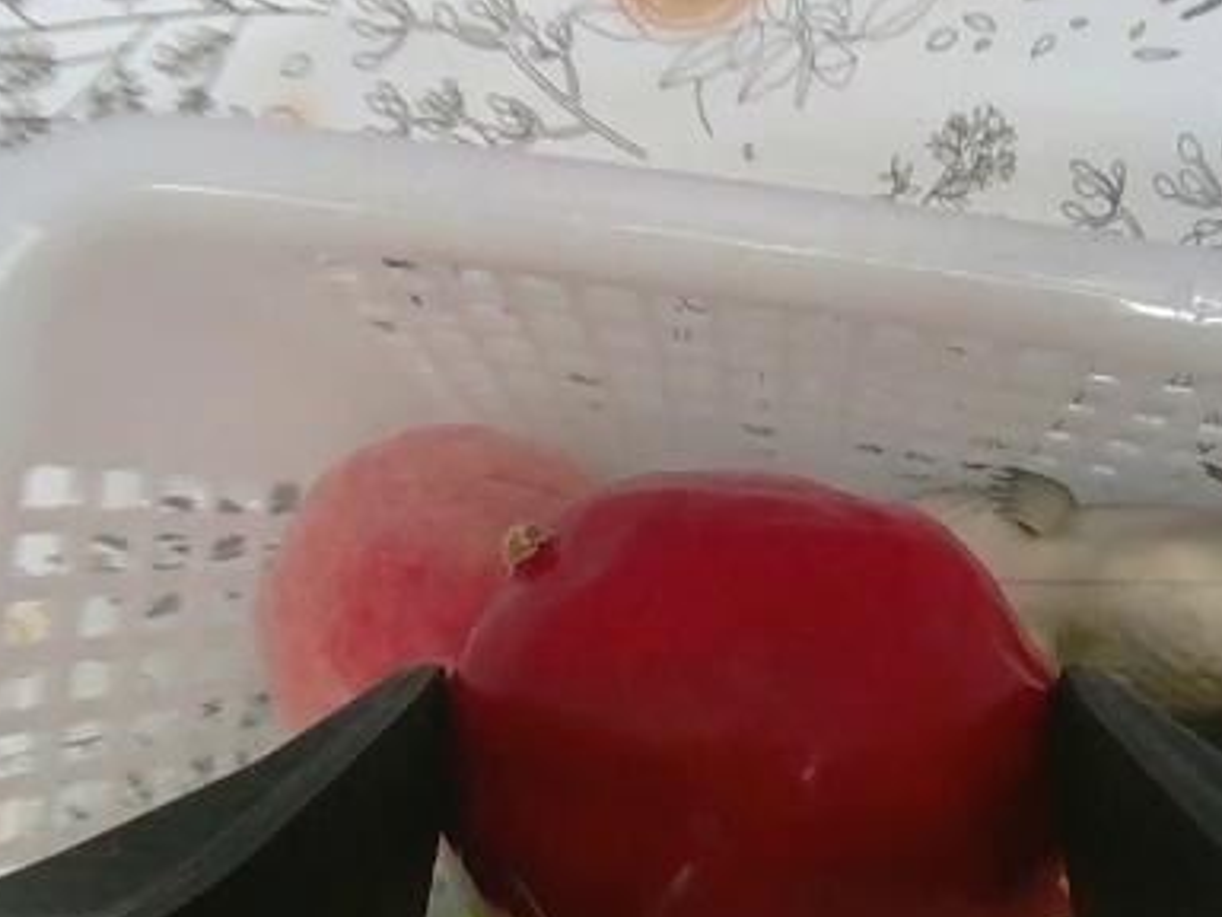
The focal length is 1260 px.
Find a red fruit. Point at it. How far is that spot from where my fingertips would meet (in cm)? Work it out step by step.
Where the fingertips would meet: at (753, 700), depth: about 14.9 cm
Red fruit: at (752, 826), depth: about 11.7 cm
Forward = object depth - fingertip depth = 11.7 - 14.9 = -3.2 cm
Right of the fingertips: about 0.0 cm
Down from the fingertips: about 0.8 cm
Straight-line distance = sqrt(forward^2 + right^2 + down^2) = sqrt((-3.2)^2 + 0.0^2 + 0.8^2) = 3.3 cm
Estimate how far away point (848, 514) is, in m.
0.128
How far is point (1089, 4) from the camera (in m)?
0.265
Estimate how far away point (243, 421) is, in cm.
21.1
